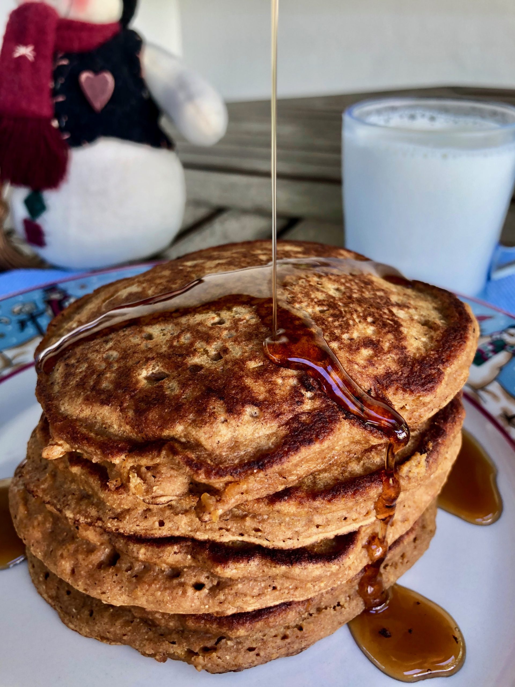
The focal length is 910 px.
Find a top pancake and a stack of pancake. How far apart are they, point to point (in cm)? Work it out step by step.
Top pancake: pixel (232, 378), depth ≈ 24.6 cm
Stack of pancake: pixel (233, 461), depth ≈ 23.5 cm
Gap in the image plane ≈ 2.1 cm
Depth gap = 24.6 - 23.5 = 1.1 cm
Distance = sqrt(gap in the image plane^2 + depth gap^2) = sqrt(2.1^2 + 1.1^2) = 2.4 cm
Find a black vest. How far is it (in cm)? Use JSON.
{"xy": [121, 104], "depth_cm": 38.8}
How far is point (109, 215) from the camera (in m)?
0.398
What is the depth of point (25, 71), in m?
0.359
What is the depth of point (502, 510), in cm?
29.0
